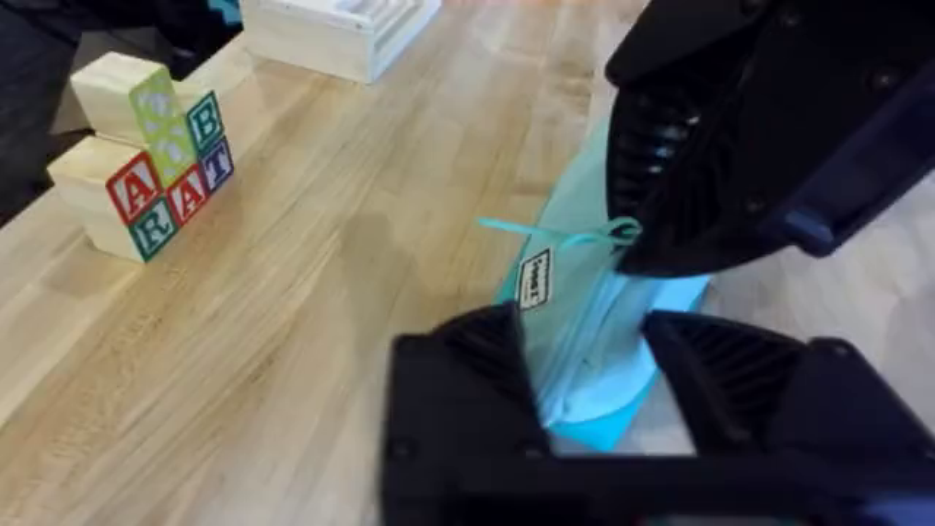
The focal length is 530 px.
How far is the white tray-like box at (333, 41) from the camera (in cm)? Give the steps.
Actual size ≈ 13.7 cm
Edges: (247, 41), (409, 41)
Apparent size = 409 - 247 = 162 px
Distance = focal length * actual size / apparent size = 530 * 13.7 / 162 = 44.8 cm
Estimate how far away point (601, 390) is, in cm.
20.9
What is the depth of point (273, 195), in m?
0.339
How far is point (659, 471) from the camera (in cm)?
9.2
